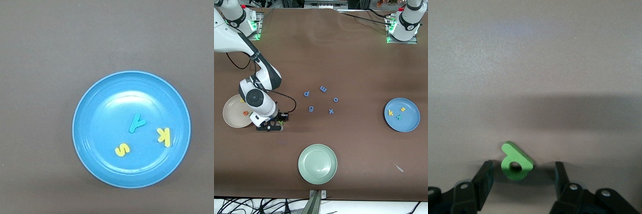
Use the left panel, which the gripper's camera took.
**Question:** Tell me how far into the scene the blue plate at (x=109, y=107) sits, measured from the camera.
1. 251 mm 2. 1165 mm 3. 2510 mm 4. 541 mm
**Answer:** 4. 541 mm

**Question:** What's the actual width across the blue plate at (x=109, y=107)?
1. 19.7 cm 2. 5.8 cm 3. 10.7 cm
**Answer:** 1. 19.7 cm

